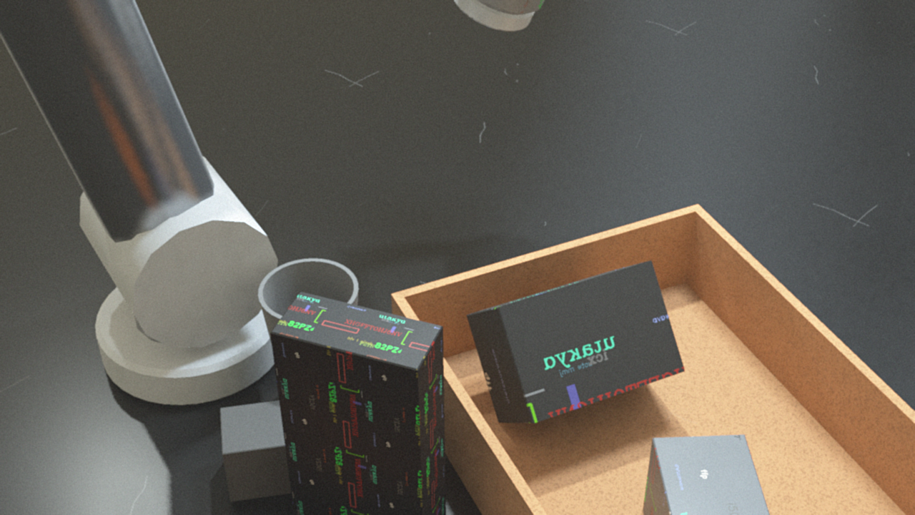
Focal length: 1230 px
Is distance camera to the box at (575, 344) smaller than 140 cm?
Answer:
Yes
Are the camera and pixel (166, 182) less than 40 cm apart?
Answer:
No
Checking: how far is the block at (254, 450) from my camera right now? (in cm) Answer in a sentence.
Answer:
The depth is 80.2 cm.
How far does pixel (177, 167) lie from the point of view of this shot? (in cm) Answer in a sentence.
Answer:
I'd estimate 81.2 cm.
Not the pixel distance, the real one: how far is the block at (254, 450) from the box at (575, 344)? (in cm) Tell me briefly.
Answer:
22.5 cm
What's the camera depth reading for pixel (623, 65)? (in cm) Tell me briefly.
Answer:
About 128.8 cm from the camera.
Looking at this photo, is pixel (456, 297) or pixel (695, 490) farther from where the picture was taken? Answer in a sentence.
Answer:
That's pixel (456, 297).
